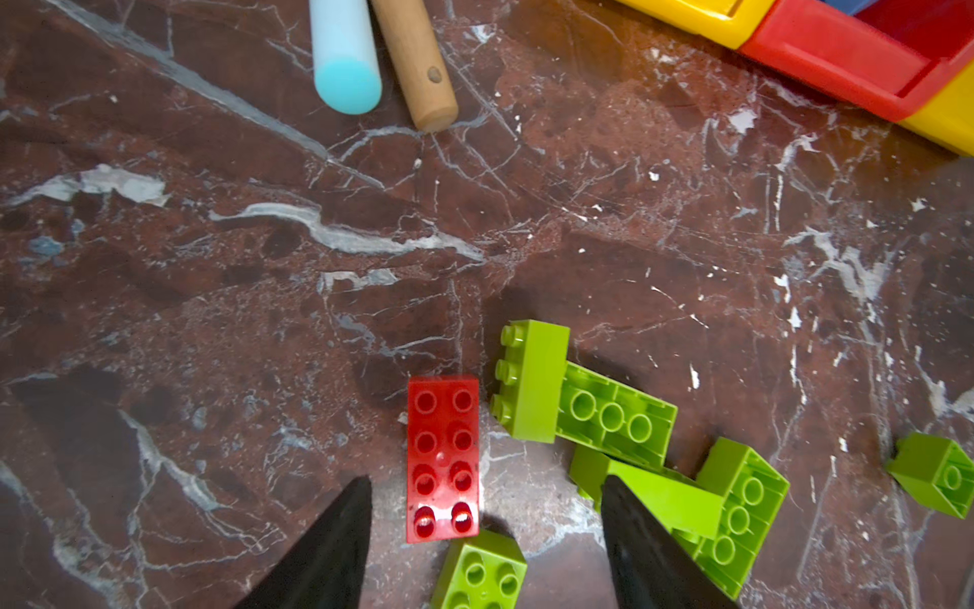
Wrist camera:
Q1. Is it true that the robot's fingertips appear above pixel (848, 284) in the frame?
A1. No.

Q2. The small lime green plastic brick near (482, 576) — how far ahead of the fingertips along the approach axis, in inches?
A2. Something like 0.9 inches.

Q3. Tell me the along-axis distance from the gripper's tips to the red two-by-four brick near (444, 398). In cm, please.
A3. Something like 5.8 centimeters.

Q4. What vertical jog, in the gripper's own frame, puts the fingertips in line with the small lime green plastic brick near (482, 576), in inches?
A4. Go 3.1 inches down.

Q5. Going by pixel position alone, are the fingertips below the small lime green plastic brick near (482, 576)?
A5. No.

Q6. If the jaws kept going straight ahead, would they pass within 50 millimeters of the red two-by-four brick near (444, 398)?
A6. yes

